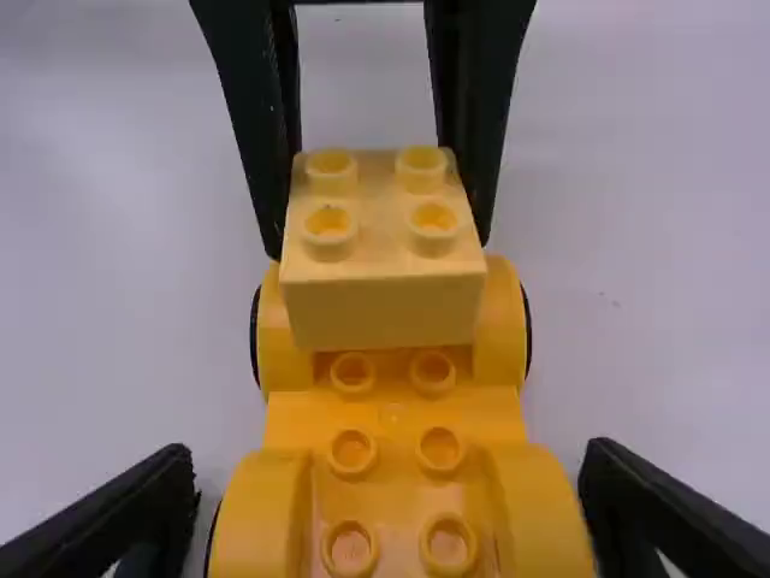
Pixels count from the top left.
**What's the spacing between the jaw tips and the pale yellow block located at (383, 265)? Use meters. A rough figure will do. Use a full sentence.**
The gap from the gripper tips to the pale yellow block located at (383, 265) is around 0.04 meters.

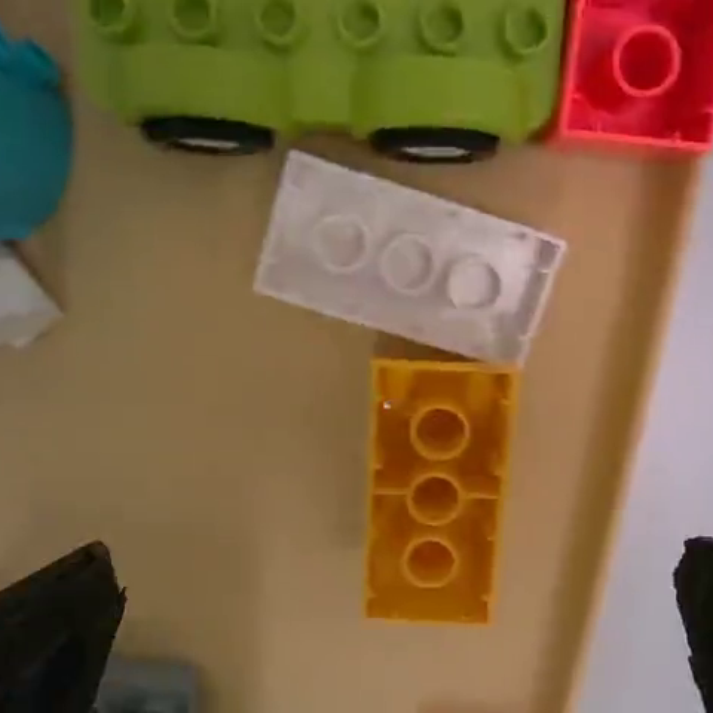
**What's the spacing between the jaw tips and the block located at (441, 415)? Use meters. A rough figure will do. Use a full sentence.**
The gap from the gripper tips to the block located at (441, 415) is around 0.05 meters.

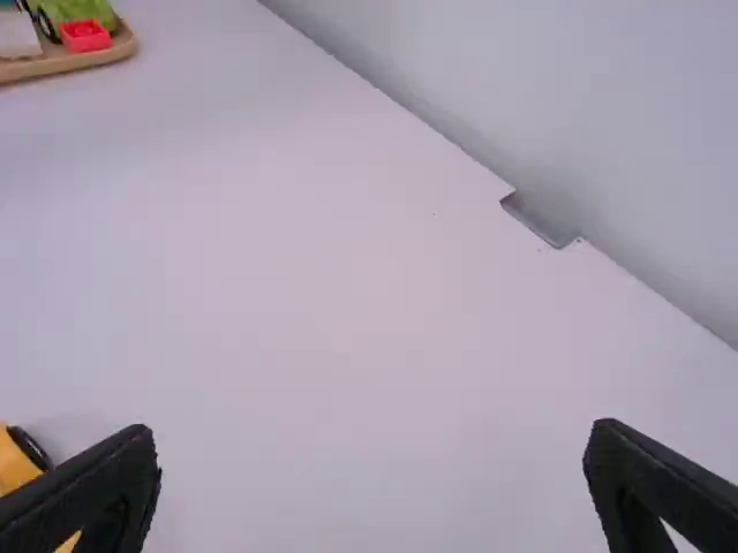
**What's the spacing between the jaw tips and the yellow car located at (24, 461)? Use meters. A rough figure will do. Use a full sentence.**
The gap from the gripper tips to the yellow car located at (24, 461) is around 0.18 meters.

